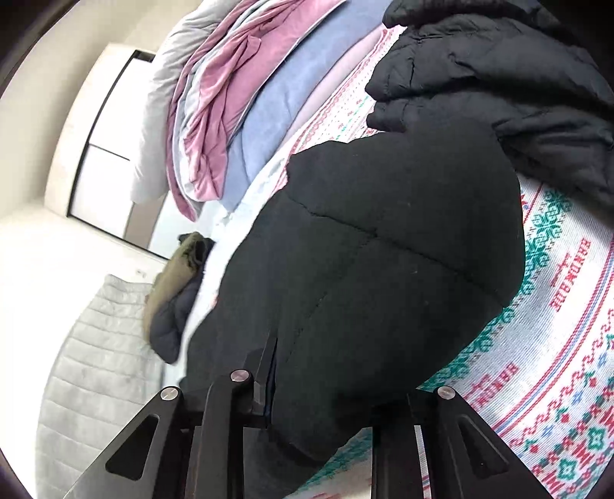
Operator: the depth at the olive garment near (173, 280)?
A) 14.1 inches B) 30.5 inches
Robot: B
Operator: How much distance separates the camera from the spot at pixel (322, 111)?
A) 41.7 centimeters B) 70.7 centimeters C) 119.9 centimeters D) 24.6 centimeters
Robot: A
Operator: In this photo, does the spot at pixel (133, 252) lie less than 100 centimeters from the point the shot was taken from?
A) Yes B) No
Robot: B
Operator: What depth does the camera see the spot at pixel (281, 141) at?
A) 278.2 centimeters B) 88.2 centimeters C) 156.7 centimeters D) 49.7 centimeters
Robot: D
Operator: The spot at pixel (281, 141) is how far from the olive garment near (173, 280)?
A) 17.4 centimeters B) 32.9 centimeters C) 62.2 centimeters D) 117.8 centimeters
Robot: C
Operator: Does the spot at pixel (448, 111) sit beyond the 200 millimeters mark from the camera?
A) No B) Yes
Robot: A
